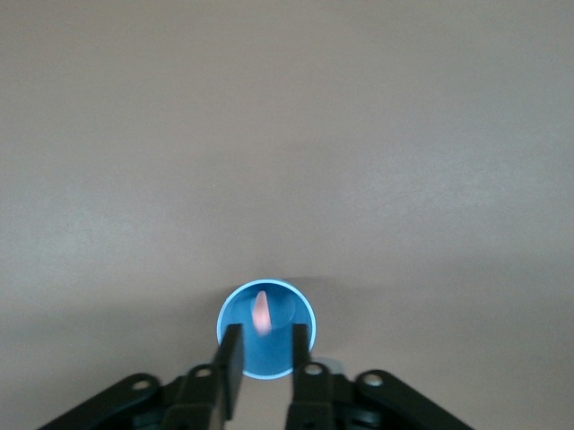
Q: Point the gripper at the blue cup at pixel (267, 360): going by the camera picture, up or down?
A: down
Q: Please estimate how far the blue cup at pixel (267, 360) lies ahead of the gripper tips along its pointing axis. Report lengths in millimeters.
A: approx. 137 mm
